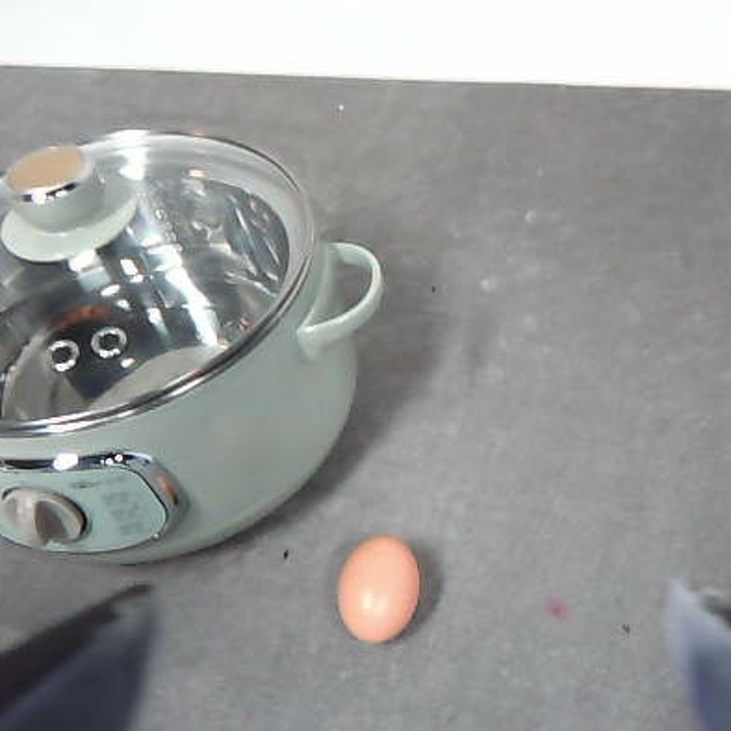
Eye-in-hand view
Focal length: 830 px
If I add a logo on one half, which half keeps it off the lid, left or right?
Right
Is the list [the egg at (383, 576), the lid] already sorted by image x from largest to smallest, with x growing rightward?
Yes
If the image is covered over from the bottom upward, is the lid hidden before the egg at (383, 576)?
No
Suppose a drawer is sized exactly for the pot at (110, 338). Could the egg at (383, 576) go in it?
Yes
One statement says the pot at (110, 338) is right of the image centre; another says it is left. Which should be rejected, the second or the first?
The first
